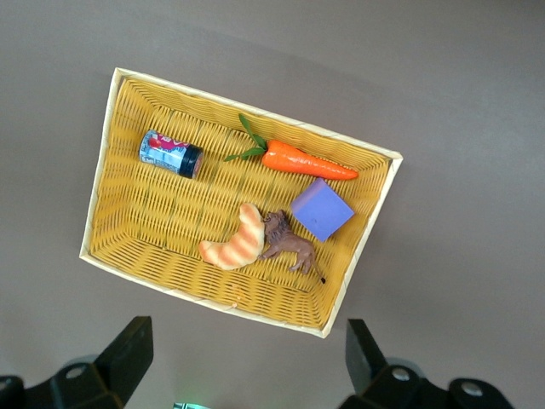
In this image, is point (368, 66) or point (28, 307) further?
point (28, 307)

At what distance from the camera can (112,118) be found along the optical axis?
1.407 feet

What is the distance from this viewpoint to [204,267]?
1.740 feet

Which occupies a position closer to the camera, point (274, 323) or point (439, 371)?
point (274, 323)

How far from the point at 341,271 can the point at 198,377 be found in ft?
1.117

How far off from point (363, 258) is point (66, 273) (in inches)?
19.55

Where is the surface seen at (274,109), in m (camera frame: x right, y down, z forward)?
(0.000, -0.141, 0.481)

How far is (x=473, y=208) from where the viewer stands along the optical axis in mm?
502

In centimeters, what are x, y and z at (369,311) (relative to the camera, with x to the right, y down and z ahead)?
(15.8, 17.6, 54.8)

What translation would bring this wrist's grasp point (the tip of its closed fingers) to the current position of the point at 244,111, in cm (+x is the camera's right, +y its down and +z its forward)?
(-2.7, -18.1, 25.8)

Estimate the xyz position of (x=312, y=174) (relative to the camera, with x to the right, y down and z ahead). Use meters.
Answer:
(0.056, -0.046, 0.481)

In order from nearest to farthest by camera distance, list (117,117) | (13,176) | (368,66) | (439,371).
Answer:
(117,117), (368,66), (13,176), (439,371)

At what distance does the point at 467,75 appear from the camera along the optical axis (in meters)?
0.461

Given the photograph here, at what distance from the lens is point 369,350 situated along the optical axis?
119mm

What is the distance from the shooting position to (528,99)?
0.466 meters

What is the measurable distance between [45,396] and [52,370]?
0.655 metres

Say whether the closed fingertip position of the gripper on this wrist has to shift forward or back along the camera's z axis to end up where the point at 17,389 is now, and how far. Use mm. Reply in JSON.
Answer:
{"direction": "back", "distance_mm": 66}

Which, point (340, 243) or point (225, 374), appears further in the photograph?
point (225, 374)

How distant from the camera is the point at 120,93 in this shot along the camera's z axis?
42.2 centimetres

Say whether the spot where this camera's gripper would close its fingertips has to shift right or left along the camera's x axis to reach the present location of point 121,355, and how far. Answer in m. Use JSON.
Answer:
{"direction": "left", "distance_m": 0.045}

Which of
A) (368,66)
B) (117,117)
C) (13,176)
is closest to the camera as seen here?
(117,117)

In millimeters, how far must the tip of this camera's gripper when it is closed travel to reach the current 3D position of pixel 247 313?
338

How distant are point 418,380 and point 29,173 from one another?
60.9 cm

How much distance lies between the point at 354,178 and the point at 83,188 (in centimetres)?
42.2

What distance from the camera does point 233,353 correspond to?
58.0 centimetres

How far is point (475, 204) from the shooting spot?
501 millimetres

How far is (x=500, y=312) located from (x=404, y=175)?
28.6cm
